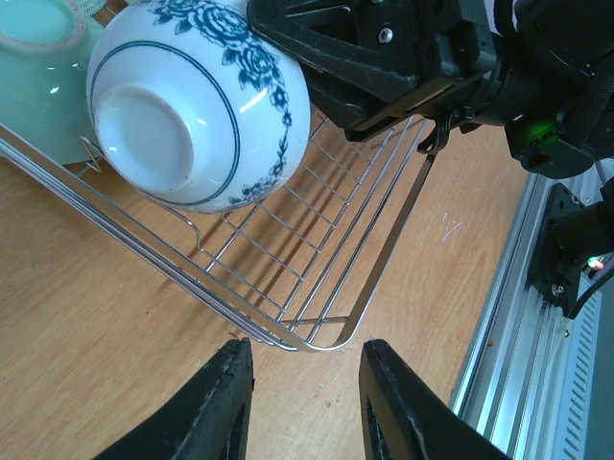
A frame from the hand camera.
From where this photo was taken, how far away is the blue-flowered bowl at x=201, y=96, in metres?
~0.149 metres
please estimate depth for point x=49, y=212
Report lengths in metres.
~0.259 metres
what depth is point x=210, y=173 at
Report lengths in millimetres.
~167 millimetres
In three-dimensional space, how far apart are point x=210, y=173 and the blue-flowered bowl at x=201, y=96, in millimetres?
~34 millimetres
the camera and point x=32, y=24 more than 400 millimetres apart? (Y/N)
N
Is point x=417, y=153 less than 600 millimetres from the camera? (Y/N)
Y
